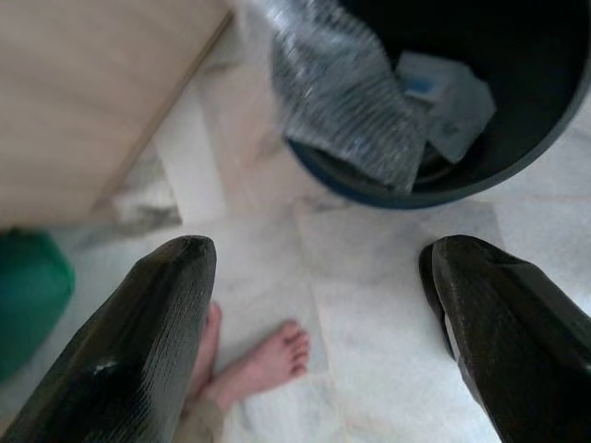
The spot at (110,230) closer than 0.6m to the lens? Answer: no
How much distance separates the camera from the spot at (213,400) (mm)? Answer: The spot at (213,400) sits about 644mm away.
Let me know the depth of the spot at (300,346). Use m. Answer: 0.675m from the camera.
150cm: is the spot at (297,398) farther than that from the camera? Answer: no
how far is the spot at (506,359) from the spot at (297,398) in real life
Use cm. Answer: Close to 68.5cm.
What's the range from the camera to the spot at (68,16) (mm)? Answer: The depth is 441mm.
